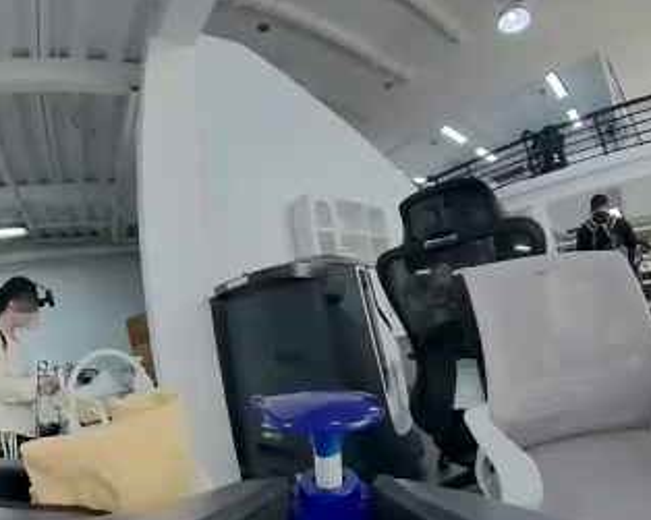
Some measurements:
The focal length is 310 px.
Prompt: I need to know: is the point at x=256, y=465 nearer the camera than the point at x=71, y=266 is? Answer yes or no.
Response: yes

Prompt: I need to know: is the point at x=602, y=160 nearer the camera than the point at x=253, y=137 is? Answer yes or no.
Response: no

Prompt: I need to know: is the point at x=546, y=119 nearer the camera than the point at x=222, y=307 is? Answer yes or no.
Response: no

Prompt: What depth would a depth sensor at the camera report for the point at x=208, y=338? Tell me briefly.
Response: Maybe 1.2 meters.

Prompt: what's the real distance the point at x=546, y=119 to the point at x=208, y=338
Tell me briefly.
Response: 6.9 meters or so.

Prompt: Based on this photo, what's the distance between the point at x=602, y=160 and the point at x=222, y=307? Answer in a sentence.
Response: I get 5.6 meters.

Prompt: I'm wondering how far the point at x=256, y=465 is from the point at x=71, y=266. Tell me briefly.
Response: Roughly 3.7 meters in a straight line.

